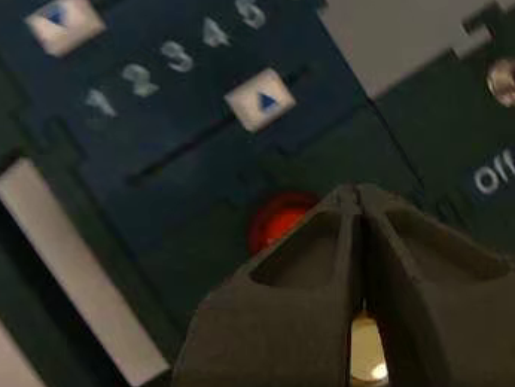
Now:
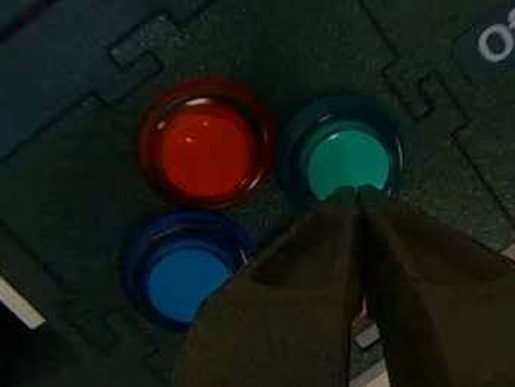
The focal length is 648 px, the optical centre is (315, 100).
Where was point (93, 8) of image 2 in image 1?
[234, 141]
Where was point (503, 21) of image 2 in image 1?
[491, 166]
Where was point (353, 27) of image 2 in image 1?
[394, 164]
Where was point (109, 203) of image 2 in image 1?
[224, 276]
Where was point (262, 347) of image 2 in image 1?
on the gripper
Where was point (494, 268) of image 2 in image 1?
on the gripper
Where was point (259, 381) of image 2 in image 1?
on the gripper
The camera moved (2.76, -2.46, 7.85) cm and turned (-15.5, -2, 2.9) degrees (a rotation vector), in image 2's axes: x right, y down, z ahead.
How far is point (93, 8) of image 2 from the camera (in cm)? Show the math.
In image 1: (234, 141)
Lens distortion: small
Corrected for the turn = (234, 141) rotated by (15.5, 2, -2.9) degrees = (253, -32)
Parallax in x = 253 - 93 = 160 px
Pixels from centre = 253 - 315 = -62 px
Depth = (focal length * move right - pixels from centre * move ahead) / parallax = (648 * 2.76 - (-62) * 7.85) / 160 = (1788.48 - (-486.7)) / 160 = 2275.18 / 160 = 14.2 cm
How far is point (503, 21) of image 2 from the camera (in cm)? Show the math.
In image 1: (491, 166)
Lens distortion: small
Corrected for the turn = (491, 166) rotated by (15.5, 2, -2.9) degrees = (516, -21)
Parallax in y = -21 - 21 = -42 px
Pixels from centre = -21 - 100 = -121 px
Depth = (focal length * move down - pixels from centre * move ahead) / parallax = (648 * (-2.46) - (-121) * 7.85) / (-42) = (-1594.08 - (-949.85)) / (-42) = -644.23 / (-42) = 15.3 cm
